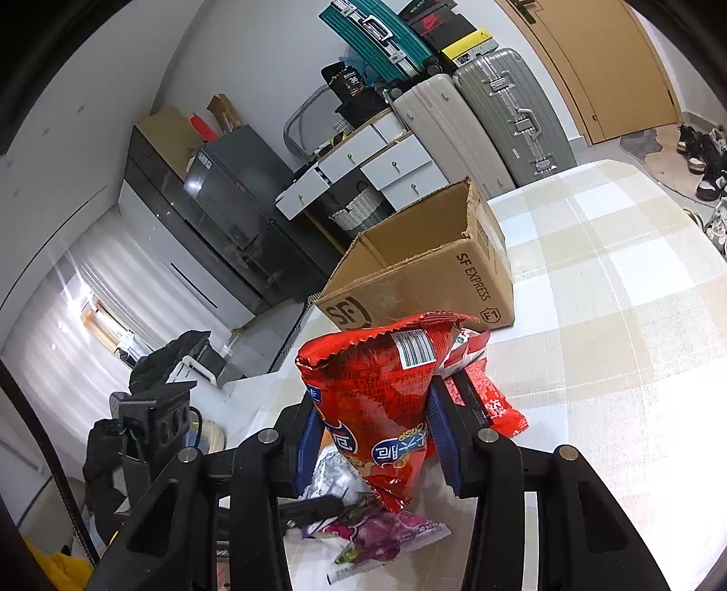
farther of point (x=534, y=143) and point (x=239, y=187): point (x=239, y=187)
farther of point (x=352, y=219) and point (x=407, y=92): point (x=352, y=219)
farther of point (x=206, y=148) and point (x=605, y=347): point (x=206, y=148)
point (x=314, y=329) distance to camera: 557mm
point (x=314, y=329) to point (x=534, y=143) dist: 1241mm
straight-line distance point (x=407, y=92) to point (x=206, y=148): 1416mm
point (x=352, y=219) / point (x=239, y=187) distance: 879mm
